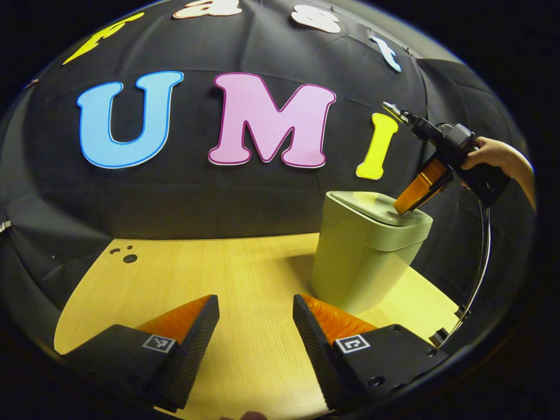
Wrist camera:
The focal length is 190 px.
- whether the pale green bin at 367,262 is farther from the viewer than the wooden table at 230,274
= No.
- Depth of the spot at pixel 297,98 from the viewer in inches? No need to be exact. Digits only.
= 17
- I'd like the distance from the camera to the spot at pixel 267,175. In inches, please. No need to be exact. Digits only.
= 21
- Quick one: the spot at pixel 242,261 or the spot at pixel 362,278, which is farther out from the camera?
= spot at pixel 242,261
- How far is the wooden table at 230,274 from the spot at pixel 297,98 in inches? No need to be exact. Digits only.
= 23
